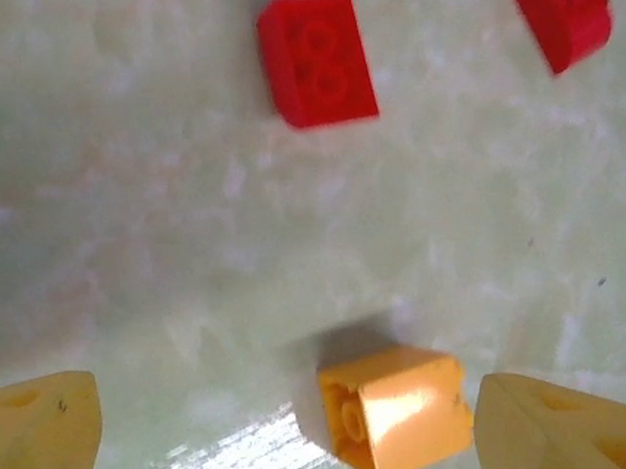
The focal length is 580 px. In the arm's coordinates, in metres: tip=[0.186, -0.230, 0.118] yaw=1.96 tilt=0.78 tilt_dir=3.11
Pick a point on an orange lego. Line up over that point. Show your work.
Orange lego: pixel (395, 408)
Where the gripper would land: (167, 329)
Offset right in the picture ≈ 0.069 m
Offset up in the picture ≈ -0.024 m
Picture right, in the arm's axes = (cos(yaw), sin(yaw)) = (cos(1.96), sin(1.96)) = (-0.379, 0.925)
Picture up, in the arm's axes = (-sin(yaw), cos(yaw)) = (-0.925, -0.379)
Move = offset right × picture right + offset up × picture up = 0.069 × (-0.379, 0.925) + (-0.024) × (-0.925, -0.379) = (-0.004, 0.073) m
Target = tip + move = (0.186, -0.230) + (-0.004, 0.073) = (0.182, -0.157) m
Length of the move = √((-0.004)² + 0.073²) = 0.073 m
Already lined up (within 0.02 m)? 0.073 ≥ 0.02, so no
